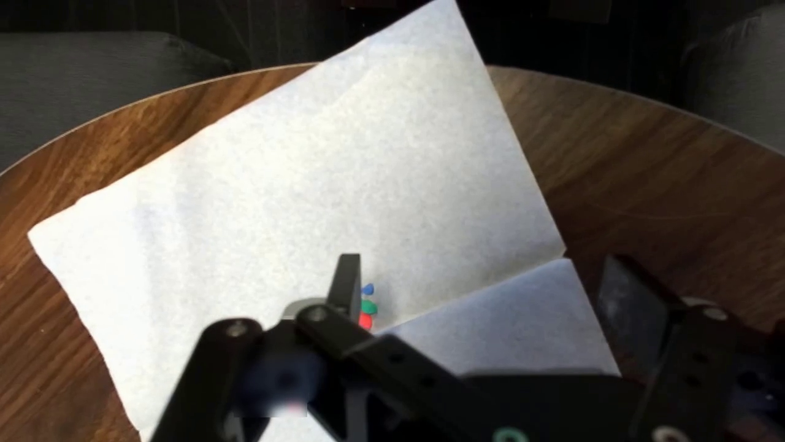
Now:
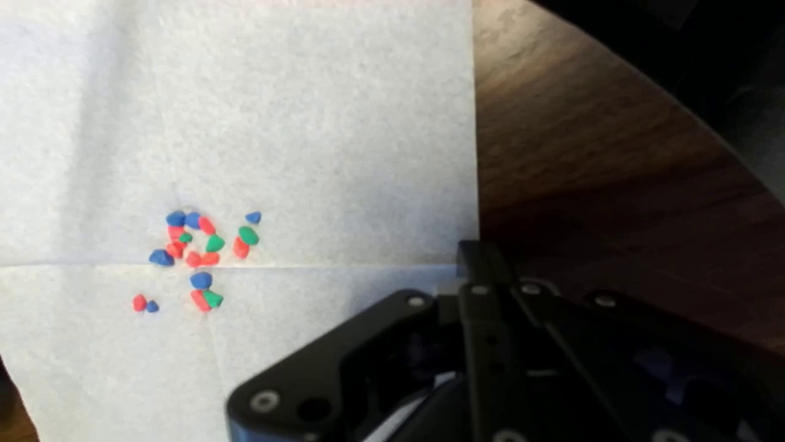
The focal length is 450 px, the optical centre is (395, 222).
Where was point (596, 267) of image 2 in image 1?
[612, 234]
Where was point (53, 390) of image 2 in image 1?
out of view
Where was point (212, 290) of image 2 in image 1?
hidden
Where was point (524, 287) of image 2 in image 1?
on the gripper
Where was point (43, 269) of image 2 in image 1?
hidden
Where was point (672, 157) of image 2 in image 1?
[628, 129]
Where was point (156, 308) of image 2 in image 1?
hidden
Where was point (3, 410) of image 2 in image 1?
out of view
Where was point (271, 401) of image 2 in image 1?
on the gripper
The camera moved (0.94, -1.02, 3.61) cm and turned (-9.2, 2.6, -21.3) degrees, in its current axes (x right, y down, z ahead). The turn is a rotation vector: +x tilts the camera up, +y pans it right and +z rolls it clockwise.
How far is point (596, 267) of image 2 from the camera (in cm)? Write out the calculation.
In image 1: (612, 234)
Lens distortion: small
Corrected for the turn = (612, 234) rotated by (9.2, -2.6, 21.3) degrees = (581, 236)
Shift in y = 236 − 267 = -31 px
Pixels from centre = 236 − 222 = 14 px
Depth = (focal length × move down − pixels from centre × move ahead) / shift = (450 × (-1.02) − 14 × 3.61) / (-31) = (-459 − 50.54) / (-31) = -509.54 / (-31) = 16.4 cm
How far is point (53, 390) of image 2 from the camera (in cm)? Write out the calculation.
In image 1: out of view, so can't triangulate
Estimated depth ≈ 23.6 cm
